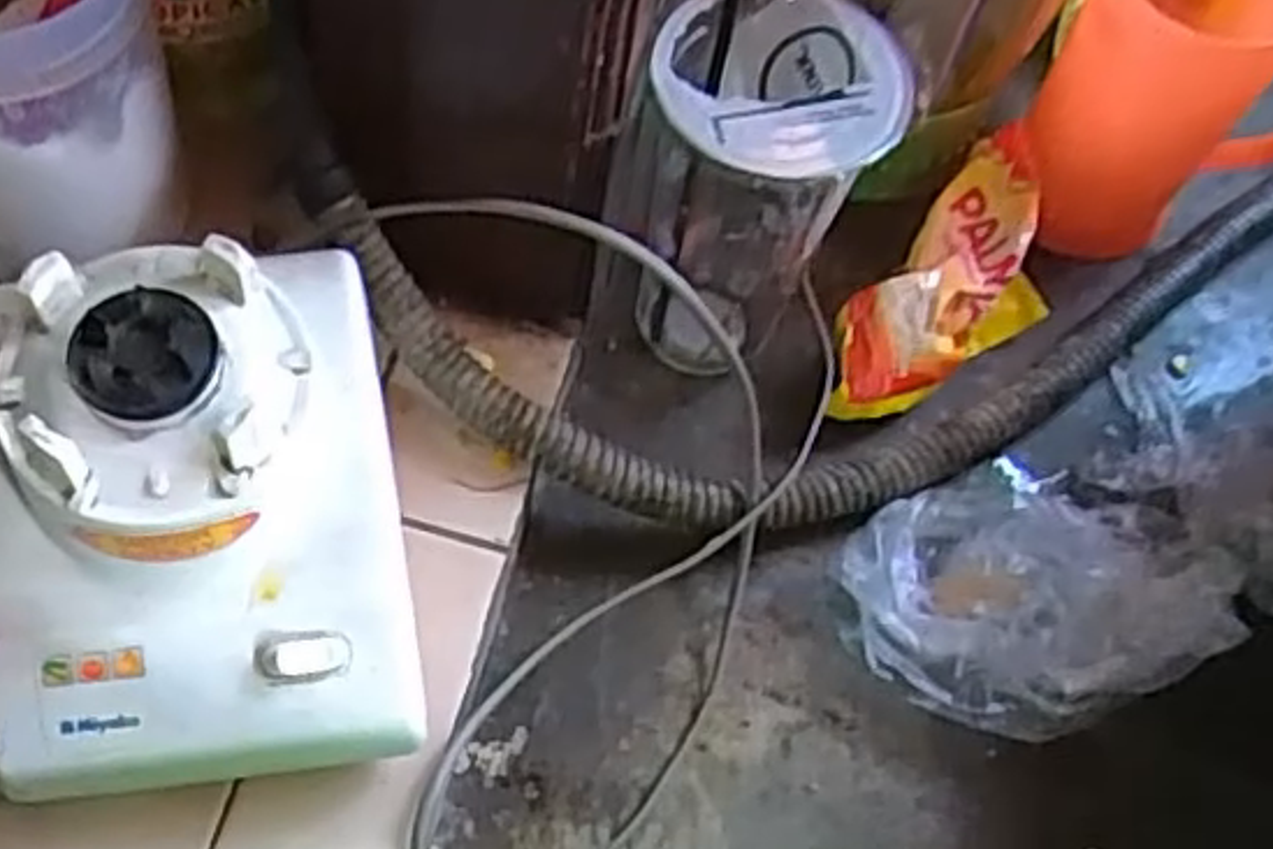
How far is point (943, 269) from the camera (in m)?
0.537
